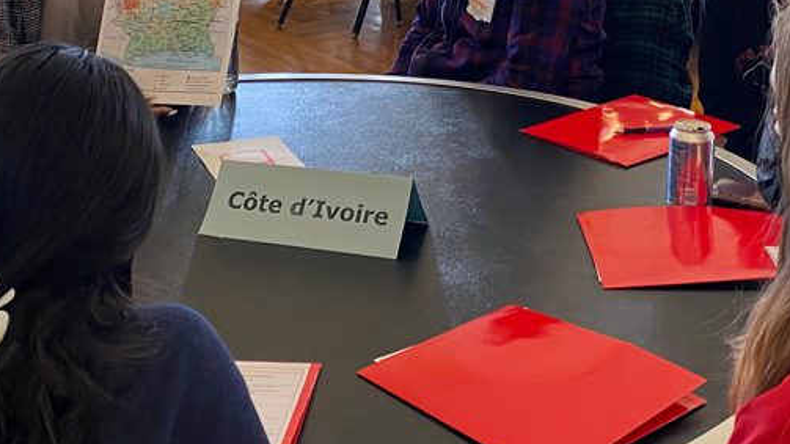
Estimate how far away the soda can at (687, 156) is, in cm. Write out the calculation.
Opposite edges: (692, 117), (688, 206)
True size ≈ 13.0 cm
Size in pixels = sqrt((692 - 688)^2 + (206 - 117)^2) = 89 px
Focal length ≈ 1420 px
Depth = focal length * true size / size in pixels = 1420 * 13.0 / 89 = 207.4 cm
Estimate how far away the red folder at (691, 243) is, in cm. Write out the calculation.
Opposite edges: (587, 250), (778, 241)
True size ≈ 25.8 cm
Size in pixels = sqrt((778 - 587)^2 + (250 - 241)^2) = 191 px
Depth = focal length * true size / size in pixels = 1420 * 25.8 / 191 = 191.8 cm
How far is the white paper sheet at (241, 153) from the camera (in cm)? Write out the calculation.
Opposite edges: (201, 162), (294, 152)
True size ≈ 14.9 cm
Size in pixels = sqrt((294 - 201)^2 + (162 - 152)^2) = 94 px
Depth = focal length * true size / size in pixels = 1420 * 14.9 / 94 = 225.1 cm
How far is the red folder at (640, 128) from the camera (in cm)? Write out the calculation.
Opposite edges: (523, 130), (732, 125)
True size ≈ 35.5 cm
Size in pixels = sqrt((732 - 523)^2 + (130 - 125)^2) = 209 px
Depth = focal length * true size / size in pixels = 1420 * 35.5 / 209 = 241.2 cm
